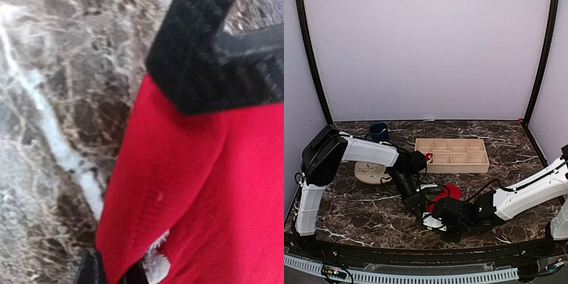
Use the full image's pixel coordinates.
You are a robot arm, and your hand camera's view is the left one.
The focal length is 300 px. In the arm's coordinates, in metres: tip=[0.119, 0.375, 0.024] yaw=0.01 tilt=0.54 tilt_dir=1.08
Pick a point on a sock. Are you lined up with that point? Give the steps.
Sock: pixel (247, 192)
Where the gripper would land: (98, 245)
Offset right in the picture ≈ 0.054 m
Offset up in the picture ≈ 0.014 m
Picture right, in the arm's axes = (cos(yaw), sin(yaw)) = (cos(0.01), sin(0.01)) = (1.000, 0.010)
Picture up, in the arm's axes = (-sin(yaw), cos(yaw)) = (-0.010, 1.000)
Move = offset right · picture right + offset up · picture up = 0.054 · (1.000, 0.010) + 0.014 · (-0.010, 1.000) = (0.054, 0.015) m
Target = tip + move = (0.119, 0.375) + (0.054, 0.015) = (0.173, 0.390) m
Distance to move = √(0.054² + 0.015²) = 0.056 m
Lined up (within 0.02 m)? 0.056 ≥ 0.02, so no
